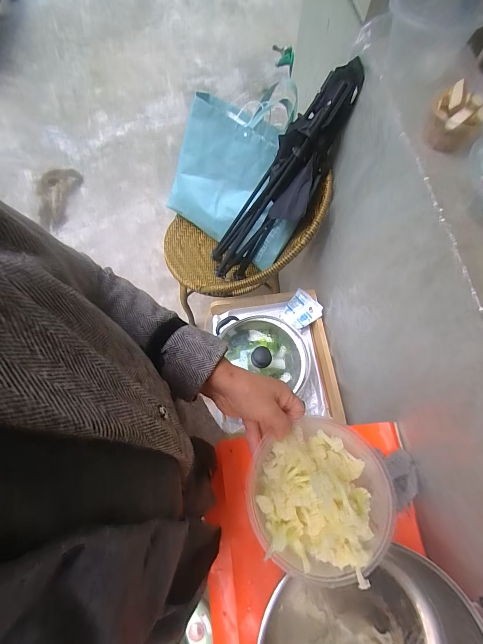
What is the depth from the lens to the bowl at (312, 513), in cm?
38.0
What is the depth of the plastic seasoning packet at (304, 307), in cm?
103.4
